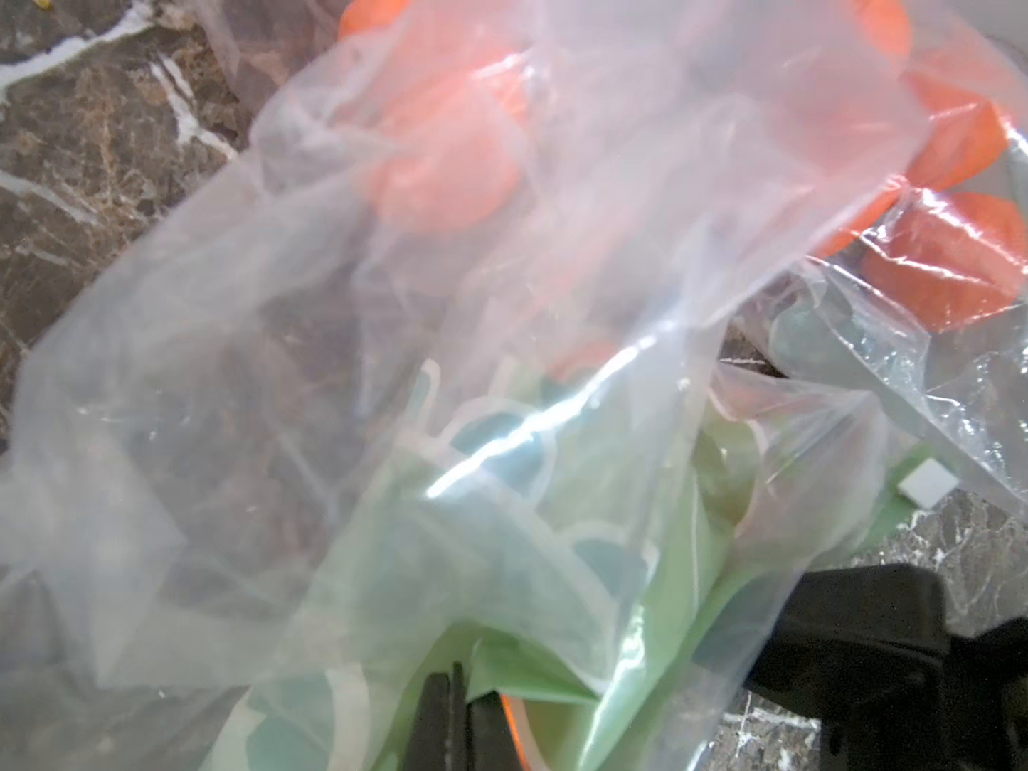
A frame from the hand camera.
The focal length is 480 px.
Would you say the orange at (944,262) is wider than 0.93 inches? yes
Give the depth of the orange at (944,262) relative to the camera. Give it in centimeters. Depth: 19.4 centimeters.
